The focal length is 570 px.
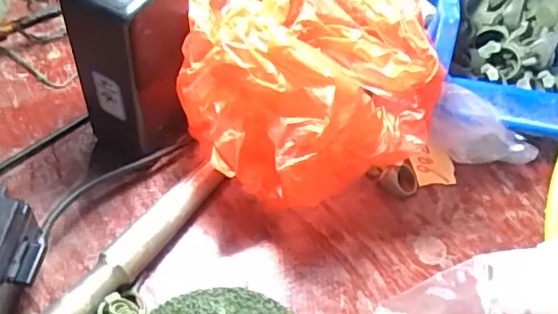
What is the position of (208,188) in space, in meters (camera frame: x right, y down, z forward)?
(-0.045, 0.020, 0.360)

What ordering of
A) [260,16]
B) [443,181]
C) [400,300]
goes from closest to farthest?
[400,300], [260,16], [443,181]

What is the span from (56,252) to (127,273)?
53 mm

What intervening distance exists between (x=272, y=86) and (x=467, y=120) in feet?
0.51

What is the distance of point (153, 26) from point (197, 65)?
0.03m

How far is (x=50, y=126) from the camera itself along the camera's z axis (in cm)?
39.0

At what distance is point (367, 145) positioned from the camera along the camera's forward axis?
333 mm

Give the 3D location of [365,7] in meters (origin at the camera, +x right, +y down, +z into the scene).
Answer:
(0.051, -0.089, 0.348)

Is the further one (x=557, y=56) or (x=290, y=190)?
(x=557, y=56)

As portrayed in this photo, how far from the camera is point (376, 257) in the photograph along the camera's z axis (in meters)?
0.36

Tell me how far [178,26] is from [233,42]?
42 millimetres

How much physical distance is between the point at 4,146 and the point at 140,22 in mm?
162

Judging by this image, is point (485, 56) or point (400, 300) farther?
point (485, 56)

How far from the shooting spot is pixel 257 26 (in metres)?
0.30

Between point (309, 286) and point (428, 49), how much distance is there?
151mm

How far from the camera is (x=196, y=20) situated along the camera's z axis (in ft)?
1.05

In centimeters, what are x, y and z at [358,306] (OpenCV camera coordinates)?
(4.6, 8.7, 33.5)

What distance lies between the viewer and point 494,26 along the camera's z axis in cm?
44.2

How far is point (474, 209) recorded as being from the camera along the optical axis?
390 millimetres

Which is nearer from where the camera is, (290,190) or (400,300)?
(400,300)

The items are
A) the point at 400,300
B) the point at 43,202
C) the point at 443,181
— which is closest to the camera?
the point at 400,300

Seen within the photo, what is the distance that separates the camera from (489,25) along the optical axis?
17.42 inches

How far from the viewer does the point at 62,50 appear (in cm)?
43.5
